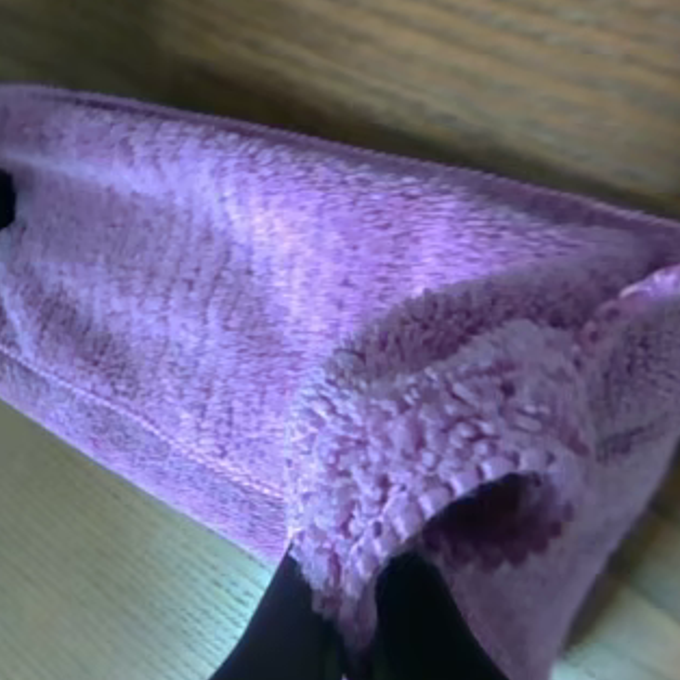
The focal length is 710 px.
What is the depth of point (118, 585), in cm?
22.3
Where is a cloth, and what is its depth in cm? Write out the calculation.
Location: (321, 308)
Opposite edges: (257, 552), (359, 149)
Span in the image = √((359 − 257)² + (552 − 149)²) = 416 px
True span ≈ 10.4 cm
Distance from the camera = focal length × true span ÷ span in the image = 710 × 10.4 ÷ 416 = 17.8 cm
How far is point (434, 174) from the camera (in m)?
0.15
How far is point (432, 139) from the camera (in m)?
0.16
